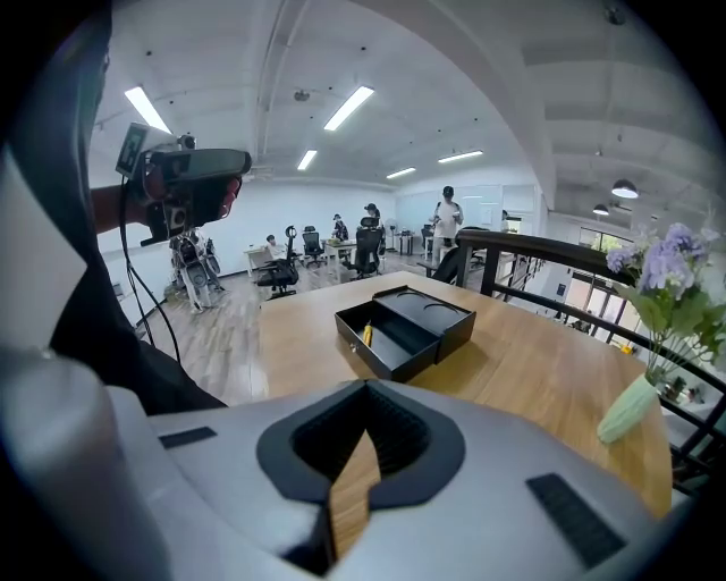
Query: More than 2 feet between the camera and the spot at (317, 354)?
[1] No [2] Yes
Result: [1] No
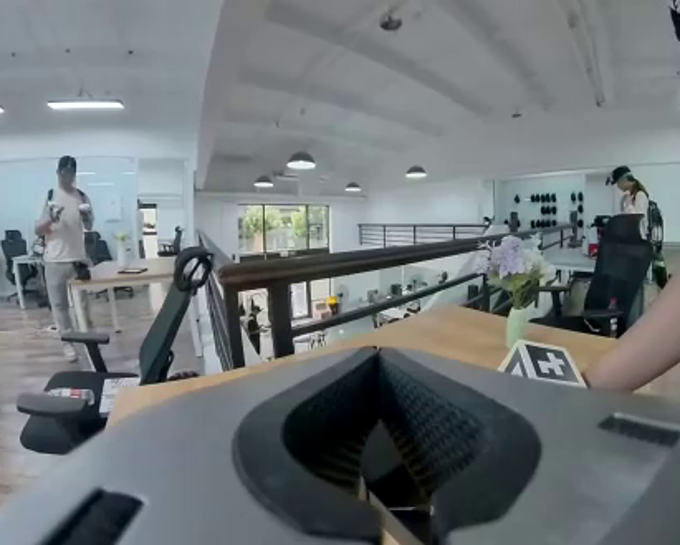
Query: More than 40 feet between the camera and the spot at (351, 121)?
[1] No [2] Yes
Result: [1] No
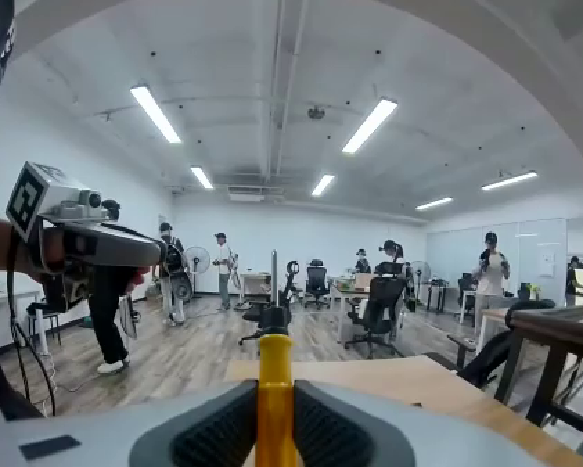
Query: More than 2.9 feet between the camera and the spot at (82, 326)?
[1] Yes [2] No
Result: [1] Yes
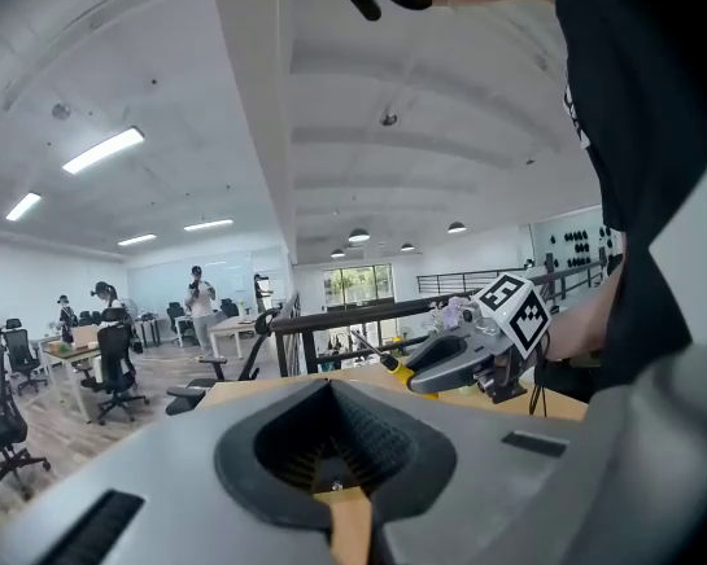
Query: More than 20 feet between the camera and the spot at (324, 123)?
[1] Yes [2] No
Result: [2] No
